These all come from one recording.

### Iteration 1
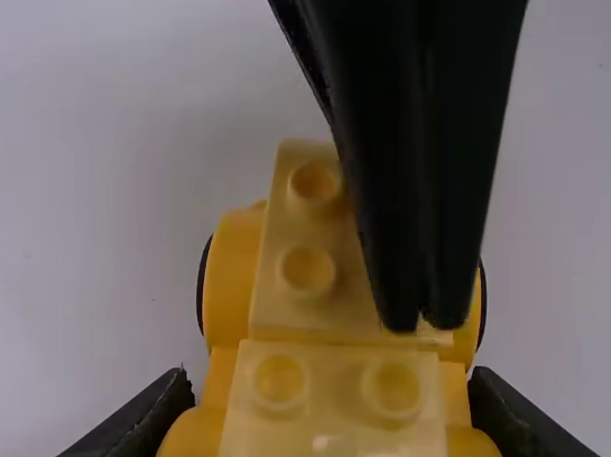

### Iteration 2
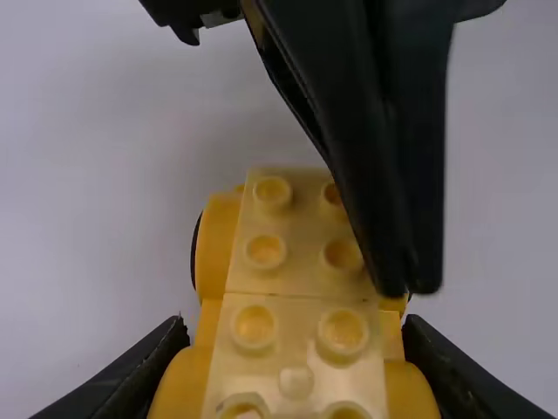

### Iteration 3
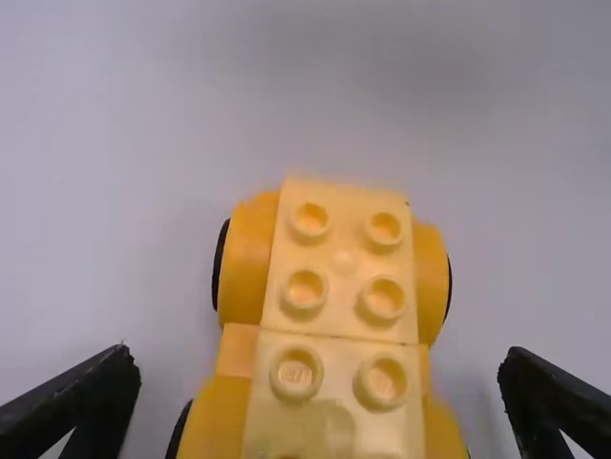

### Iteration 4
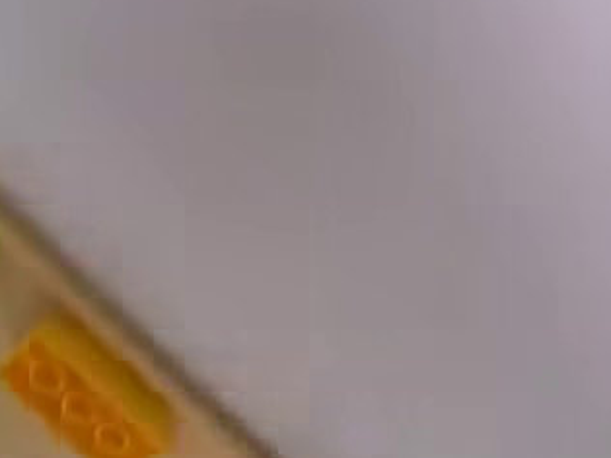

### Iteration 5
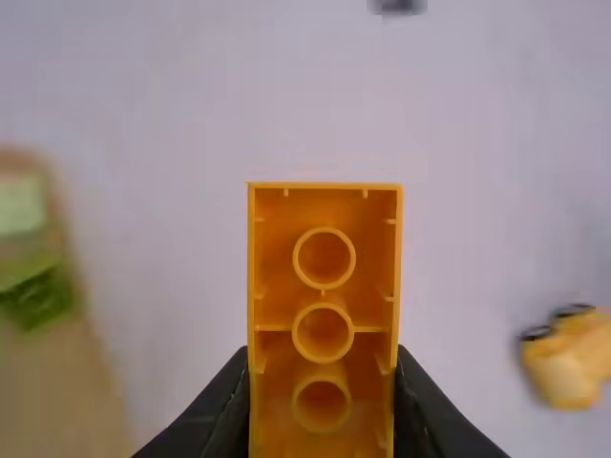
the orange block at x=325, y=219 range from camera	9.0 cm
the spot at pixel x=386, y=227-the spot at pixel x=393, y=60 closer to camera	the spot at pixel x=386, y=227
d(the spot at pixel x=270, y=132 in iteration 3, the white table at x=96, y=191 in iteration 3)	6.6 cm
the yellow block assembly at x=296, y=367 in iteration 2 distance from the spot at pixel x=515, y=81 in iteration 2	20.3 cm
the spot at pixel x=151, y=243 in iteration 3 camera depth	11.8 cm
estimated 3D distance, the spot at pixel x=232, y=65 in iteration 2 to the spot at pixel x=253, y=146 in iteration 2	6.9 cm
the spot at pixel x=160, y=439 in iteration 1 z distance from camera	7.4 cm
